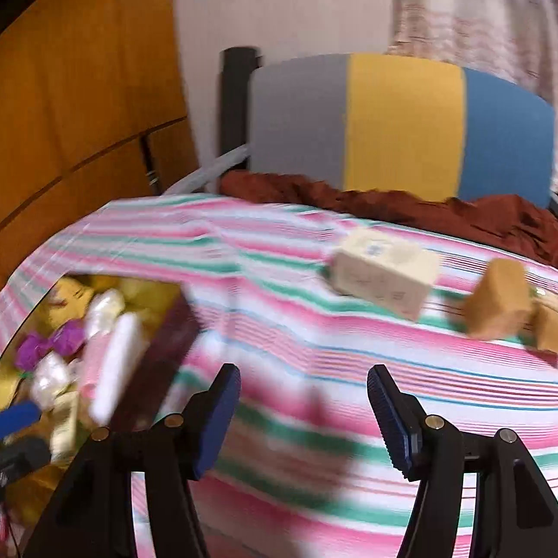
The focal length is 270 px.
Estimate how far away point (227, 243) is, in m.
0.338
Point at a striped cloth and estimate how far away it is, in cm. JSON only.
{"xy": [303, 479], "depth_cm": 14.9}
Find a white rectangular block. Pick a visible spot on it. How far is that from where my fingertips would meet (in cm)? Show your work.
Where the fingertips would meet: pixel (305, 372), depth: about 12.9 cm
White rectangular block: pixel (380, 268), depth: about 22.5 cm
Forward = object depth - fingertip depth = 22.5 - 12.9 = 9.6 cm
Right of the fingertips: about 6.6 cm
Down from the fingertips: about -6.3 cm
Straight-line distance = sqrt(forward^2 + right^2 + down^2) = sqrt(9.6^2 + 6.6^2 + (-6.3)^2) = 13.2 cm
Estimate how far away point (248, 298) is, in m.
0.258
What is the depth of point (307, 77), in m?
0.665
